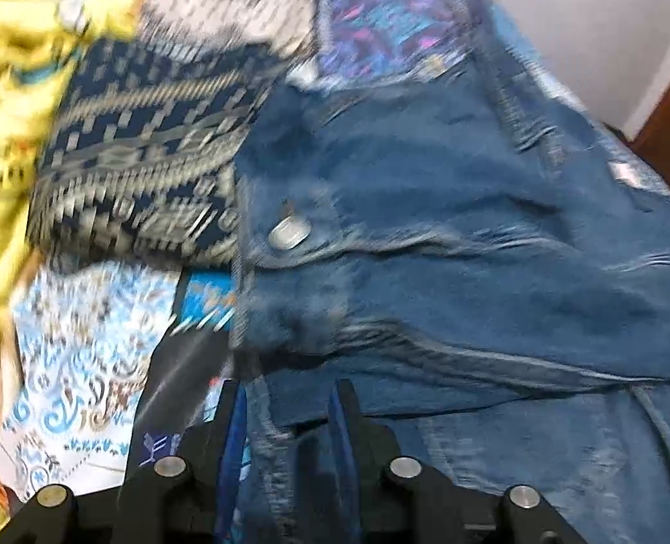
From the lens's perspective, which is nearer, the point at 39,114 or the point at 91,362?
the point at 91,362

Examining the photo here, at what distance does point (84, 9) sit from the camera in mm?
274

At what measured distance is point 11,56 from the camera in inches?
8.60

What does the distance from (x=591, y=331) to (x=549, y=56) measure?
6.118ft

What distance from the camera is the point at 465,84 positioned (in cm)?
29.2

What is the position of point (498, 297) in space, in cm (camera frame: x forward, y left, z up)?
(18.7, -8.3, -1.2)

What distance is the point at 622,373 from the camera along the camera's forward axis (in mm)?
176

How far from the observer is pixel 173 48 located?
1.192 ft

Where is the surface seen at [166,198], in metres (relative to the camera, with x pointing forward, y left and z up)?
(0.221, 0.101, 0.046)

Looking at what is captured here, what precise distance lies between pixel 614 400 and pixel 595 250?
4.49 inches

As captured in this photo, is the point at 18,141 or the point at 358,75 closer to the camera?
the point at 18,141

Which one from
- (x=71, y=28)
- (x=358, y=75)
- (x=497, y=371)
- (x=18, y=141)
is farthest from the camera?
(x=358, y=75)

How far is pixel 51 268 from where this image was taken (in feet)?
0.678

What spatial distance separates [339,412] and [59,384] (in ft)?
0.561

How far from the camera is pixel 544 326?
0.590 feet

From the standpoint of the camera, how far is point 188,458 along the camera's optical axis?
7.5 cm

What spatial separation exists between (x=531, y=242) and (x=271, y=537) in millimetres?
199

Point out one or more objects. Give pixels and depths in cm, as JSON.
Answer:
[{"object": "cuff", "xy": [282, 310], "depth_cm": 15.9}, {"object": "navy patterned cloth", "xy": [147, 168], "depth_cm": 22.0}]
